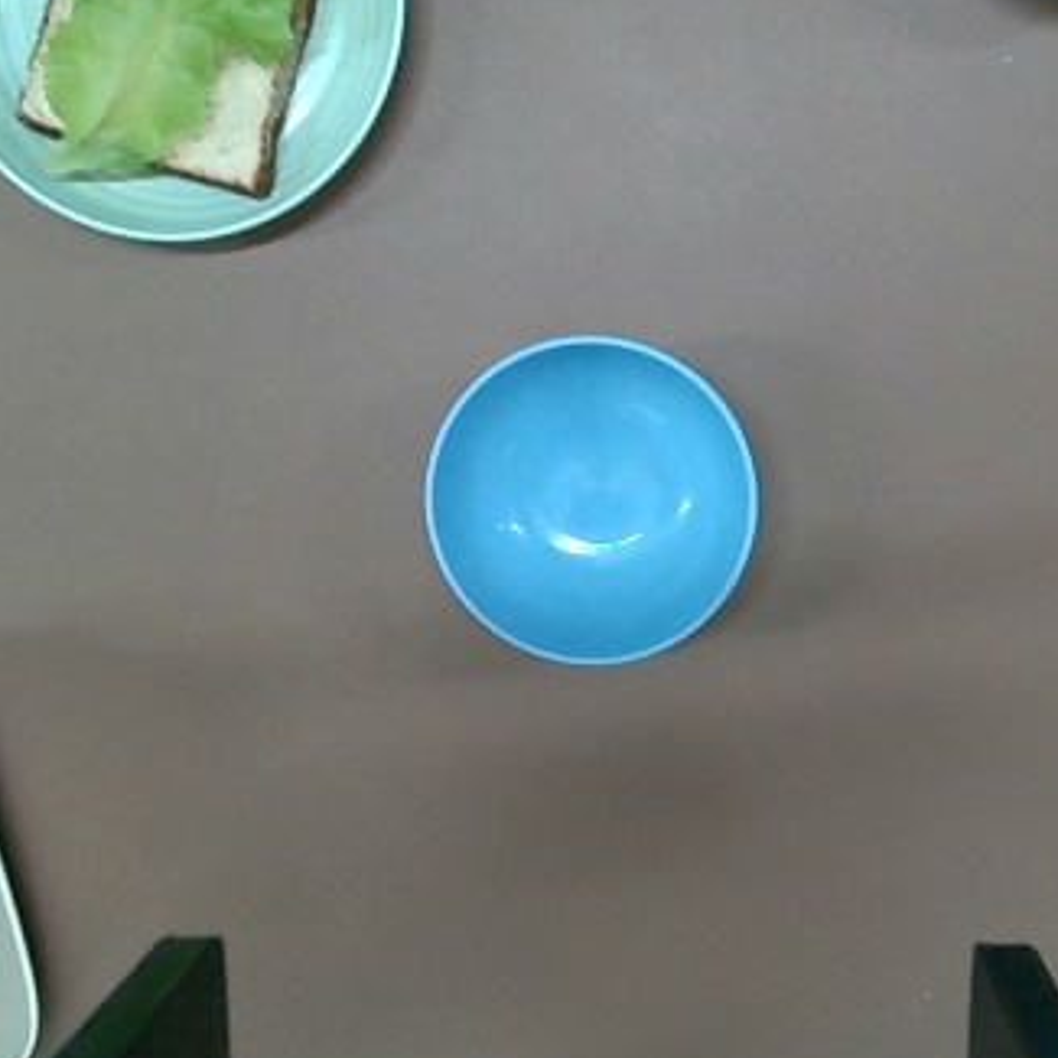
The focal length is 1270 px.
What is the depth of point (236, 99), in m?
0.53
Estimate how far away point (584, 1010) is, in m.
0.60
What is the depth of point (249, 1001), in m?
0.60
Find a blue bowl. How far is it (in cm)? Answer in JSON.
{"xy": [590, 473], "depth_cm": 55.7}
